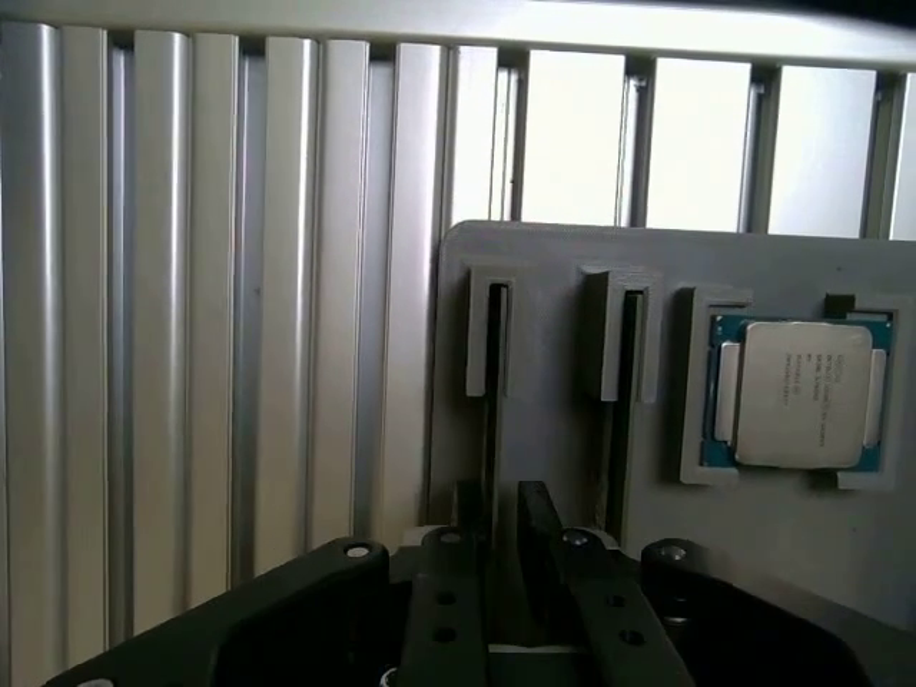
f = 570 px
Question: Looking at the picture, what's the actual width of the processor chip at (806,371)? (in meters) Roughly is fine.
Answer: 0.04 m

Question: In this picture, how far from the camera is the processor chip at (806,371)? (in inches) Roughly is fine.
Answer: 6 in

